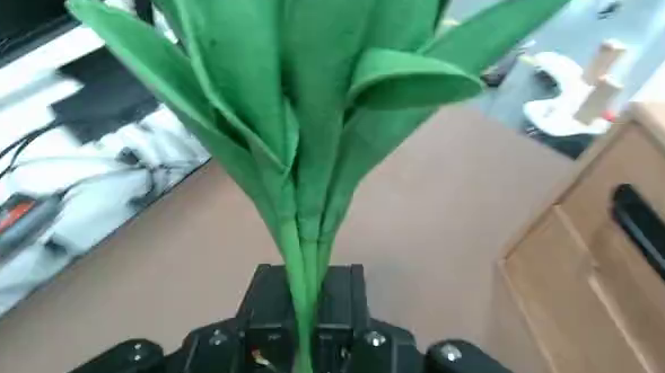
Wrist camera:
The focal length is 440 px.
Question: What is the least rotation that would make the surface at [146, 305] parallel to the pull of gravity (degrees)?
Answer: Around 90 deg

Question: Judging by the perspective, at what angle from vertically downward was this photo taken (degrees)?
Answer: Around 41 deg

